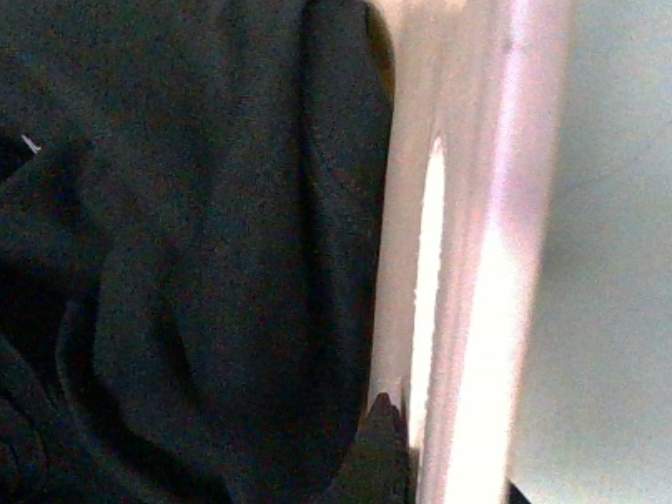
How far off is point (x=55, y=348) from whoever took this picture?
Approximately 7.7 inches.

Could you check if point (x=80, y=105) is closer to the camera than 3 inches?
No.

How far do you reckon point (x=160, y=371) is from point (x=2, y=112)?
Straight line: 3.7 inches.

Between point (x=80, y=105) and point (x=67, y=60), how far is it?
That's roughly 0.5 inches.

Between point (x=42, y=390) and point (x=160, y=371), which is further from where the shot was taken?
Point (x=42, y=390) is further.

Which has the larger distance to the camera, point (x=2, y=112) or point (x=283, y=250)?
Point (x=2, y=112), I'd say.

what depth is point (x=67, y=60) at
7.0 inches or so.

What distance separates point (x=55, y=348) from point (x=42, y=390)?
approx 0.6 inches

